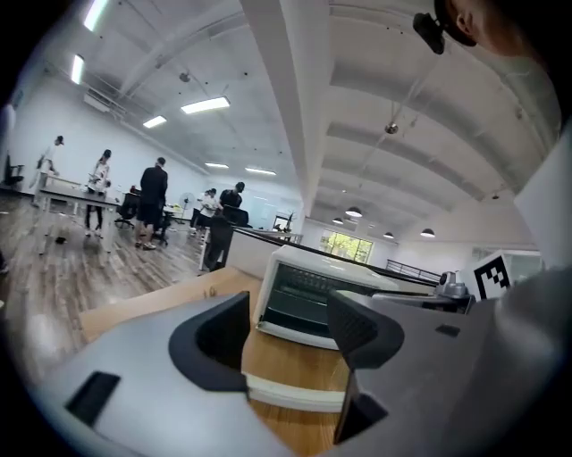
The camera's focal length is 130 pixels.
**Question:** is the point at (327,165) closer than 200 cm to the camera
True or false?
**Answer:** false

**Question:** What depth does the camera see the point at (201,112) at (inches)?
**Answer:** The depth is 98 in.

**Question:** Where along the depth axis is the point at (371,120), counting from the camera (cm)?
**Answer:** The point at (371,120) sits about 203 cm away.

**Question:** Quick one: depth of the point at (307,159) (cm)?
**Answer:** Roughly 200 cm.

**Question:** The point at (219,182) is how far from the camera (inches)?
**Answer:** The depth is 201 in.

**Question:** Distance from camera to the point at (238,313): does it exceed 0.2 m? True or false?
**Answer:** false

